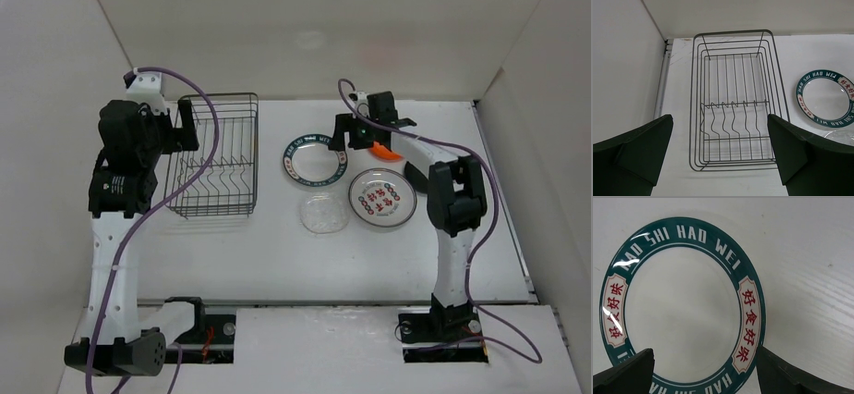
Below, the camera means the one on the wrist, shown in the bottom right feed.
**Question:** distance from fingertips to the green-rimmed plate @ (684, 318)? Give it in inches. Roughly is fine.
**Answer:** 4 in

